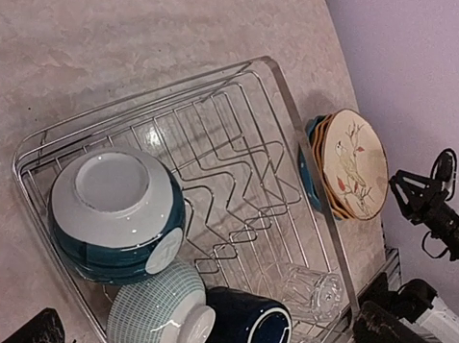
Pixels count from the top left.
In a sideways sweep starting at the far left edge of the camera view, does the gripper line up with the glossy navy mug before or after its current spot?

after

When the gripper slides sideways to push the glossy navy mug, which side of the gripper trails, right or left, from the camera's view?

left

